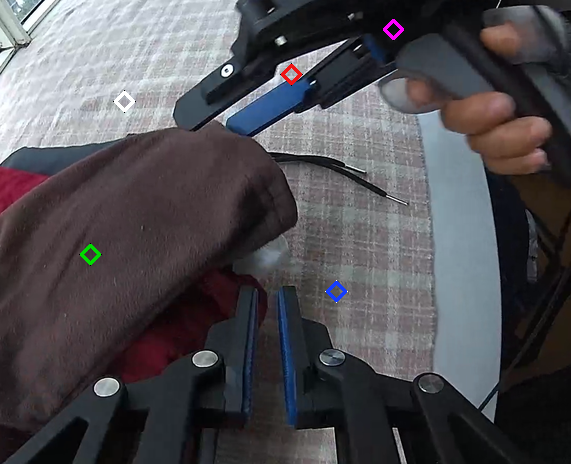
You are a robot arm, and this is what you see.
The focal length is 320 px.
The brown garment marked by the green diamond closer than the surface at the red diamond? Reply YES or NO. YES
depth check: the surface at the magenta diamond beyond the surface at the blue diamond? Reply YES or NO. NO
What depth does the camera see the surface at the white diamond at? 11.5in
